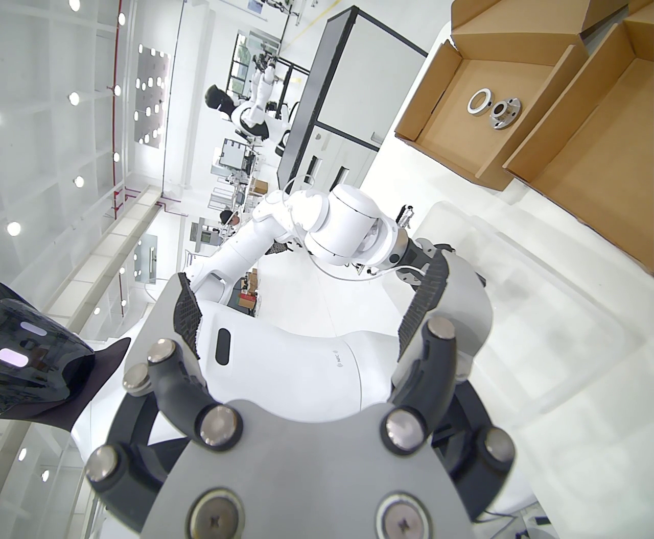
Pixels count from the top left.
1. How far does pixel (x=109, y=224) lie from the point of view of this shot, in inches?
The depth is 184.5 inches.
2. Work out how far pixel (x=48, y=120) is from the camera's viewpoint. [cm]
Looks like 286.0 centimetres.
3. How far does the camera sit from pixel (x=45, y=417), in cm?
Maybe 33.5 centimetres.
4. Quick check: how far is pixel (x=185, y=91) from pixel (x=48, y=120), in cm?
Roughly 198.2 centimetres.
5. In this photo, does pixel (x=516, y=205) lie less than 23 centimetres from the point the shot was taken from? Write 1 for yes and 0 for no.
0
